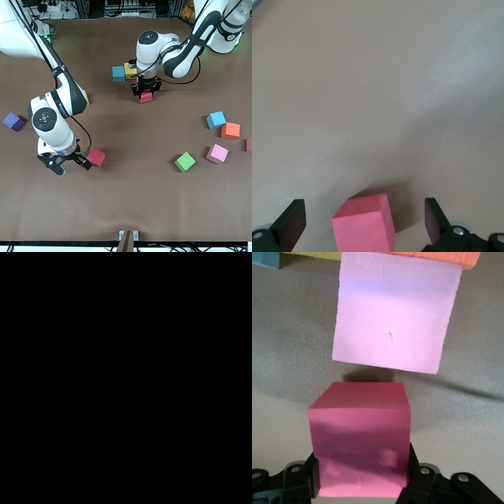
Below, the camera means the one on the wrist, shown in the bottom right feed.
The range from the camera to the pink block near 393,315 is 0.111 metres.
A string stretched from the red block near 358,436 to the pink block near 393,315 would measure 0.072 metres.
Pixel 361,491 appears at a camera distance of 0.128 metres.
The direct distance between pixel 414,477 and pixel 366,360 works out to 0.069 metres.
